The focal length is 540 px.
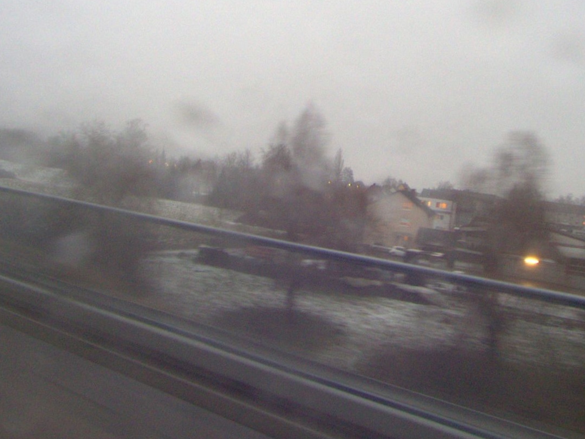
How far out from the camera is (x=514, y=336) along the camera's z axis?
1402 centimetres

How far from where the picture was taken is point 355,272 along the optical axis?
3601 mm

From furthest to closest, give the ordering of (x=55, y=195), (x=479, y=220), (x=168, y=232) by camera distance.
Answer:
(x=479, y=220), (x=55, y=195), (x=168, y=232)

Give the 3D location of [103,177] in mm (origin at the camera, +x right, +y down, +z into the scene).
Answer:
(-8335, -1785, 24217)

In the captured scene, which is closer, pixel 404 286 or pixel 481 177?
pixel 404 286

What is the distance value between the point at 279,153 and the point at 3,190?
115 feet

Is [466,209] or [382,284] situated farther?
[466,209]

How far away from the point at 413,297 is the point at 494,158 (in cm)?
3290

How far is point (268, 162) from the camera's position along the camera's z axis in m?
41.7

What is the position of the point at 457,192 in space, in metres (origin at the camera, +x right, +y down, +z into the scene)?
(10.92, -1.72, 34.76)

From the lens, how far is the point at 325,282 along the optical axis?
377cm

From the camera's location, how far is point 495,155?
33.7 m

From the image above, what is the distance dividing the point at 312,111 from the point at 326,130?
1.79 meters

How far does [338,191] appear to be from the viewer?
40.7 metres

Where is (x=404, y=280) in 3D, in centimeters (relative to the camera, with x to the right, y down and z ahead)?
(70, 37, 333)

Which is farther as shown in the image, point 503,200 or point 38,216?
point 503,200

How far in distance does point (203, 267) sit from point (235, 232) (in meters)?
0.52

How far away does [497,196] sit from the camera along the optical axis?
3301 cm

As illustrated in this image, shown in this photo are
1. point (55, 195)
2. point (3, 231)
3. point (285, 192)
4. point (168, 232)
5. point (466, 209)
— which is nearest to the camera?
point (168, 232)

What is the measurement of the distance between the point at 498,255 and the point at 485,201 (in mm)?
18795

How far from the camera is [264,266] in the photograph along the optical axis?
394 centimetres

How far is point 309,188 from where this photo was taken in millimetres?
41932

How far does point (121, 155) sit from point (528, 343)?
59.3 ft
